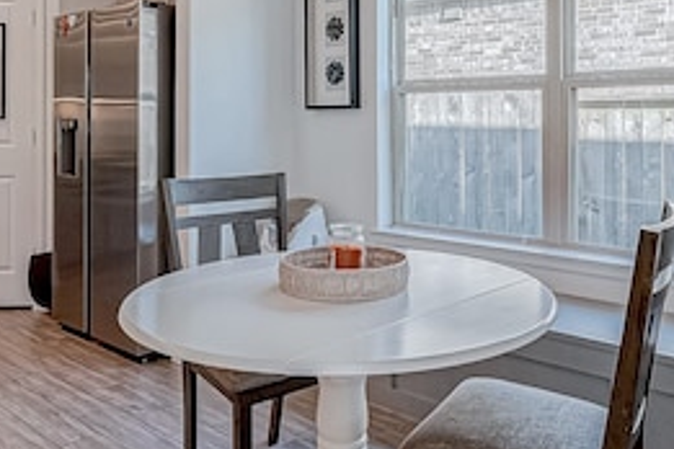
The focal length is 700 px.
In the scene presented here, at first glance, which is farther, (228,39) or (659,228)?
(228,39)

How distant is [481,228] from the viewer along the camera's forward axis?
10.7 feet

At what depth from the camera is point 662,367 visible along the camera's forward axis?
2.22m

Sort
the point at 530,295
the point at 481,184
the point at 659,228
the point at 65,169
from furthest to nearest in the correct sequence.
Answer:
the point at 65,169, the point at 481,184, the point at 530,295, the point at 659,228

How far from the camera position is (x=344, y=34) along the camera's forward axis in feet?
11.5

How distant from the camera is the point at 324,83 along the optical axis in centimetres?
369

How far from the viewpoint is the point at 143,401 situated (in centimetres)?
323

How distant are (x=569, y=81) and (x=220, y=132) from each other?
1749mm

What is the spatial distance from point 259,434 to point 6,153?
9.06 feet

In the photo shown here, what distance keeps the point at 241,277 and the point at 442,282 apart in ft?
1.85

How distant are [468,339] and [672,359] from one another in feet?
3.42

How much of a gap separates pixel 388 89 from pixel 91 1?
93.5 inches

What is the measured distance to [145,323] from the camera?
160 centimetres

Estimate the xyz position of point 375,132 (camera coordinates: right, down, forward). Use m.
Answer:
(0.20, -0.48, 3.52)

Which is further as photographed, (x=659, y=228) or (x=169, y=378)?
(x=169, y=378)

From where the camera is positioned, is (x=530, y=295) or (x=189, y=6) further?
(x=189, y=6)

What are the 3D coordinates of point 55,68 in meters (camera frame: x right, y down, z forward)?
(-1.62, -0.93, 4.05)

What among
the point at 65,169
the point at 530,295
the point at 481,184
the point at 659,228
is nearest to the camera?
the point at 659,228

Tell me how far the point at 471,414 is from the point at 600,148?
4.83 feet

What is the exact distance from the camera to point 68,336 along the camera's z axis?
4.16 metres

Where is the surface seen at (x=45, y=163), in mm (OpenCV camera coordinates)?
(-1845, -421, 4566)

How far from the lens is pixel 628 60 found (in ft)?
8.64

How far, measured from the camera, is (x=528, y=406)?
181cm
